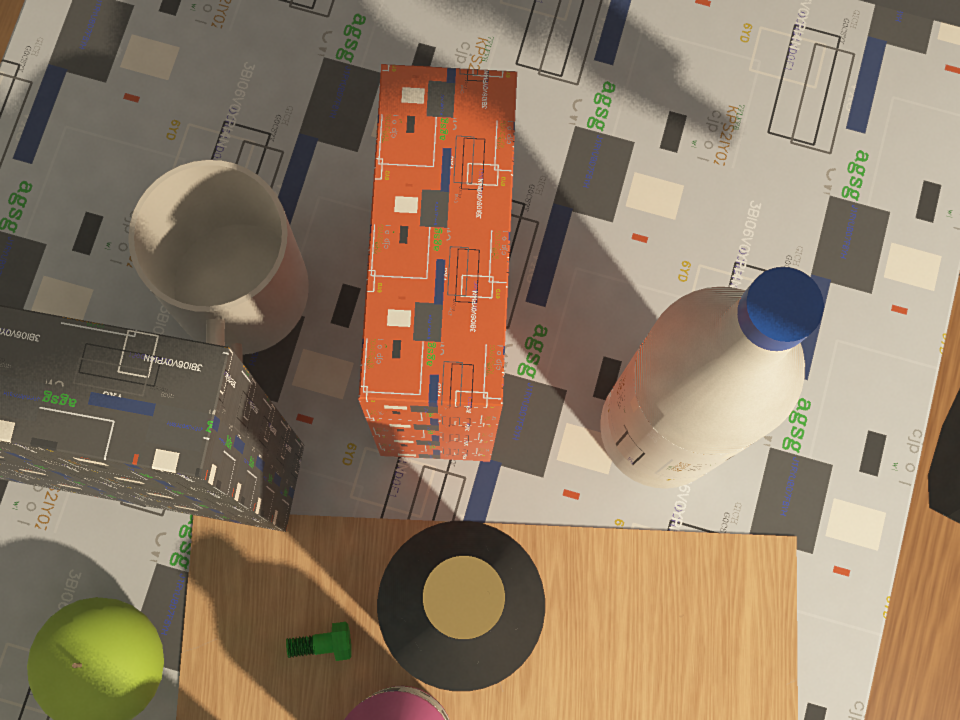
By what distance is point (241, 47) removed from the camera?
84.9 centimetres

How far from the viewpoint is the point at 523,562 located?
58.7cm

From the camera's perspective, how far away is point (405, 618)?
56.3 centimetres

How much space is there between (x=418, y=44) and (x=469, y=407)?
0.330 metres

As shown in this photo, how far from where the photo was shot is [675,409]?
60.8 cm

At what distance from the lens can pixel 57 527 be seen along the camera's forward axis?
78.3 centimetres

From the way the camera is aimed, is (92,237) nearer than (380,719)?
No

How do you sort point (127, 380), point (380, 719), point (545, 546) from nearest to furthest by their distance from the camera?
point (127, 380)
point (380, 719)
point (545, 546)

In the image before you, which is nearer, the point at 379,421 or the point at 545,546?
the point at 379,421

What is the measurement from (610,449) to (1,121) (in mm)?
434

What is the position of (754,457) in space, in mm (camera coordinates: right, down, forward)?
(167, 59, 801)

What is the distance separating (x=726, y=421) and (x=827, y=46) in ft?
1.201

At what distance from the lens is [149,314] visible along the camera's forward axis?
31.93 inches

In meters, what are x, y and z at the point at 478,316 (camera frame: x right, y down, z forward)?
(-0.001, -0.020, 0.613)

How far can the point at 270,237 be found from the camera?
32.23 inches

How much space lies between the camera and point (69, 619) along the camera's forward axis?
0.715 meters

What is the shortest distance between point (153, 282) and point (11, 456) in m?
0.171

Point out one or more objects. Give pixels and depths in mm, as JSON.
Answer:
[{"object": "box", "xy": [438, 261], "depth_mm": 618}, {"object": "bottle", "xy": [711, 378], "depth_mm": 579}]
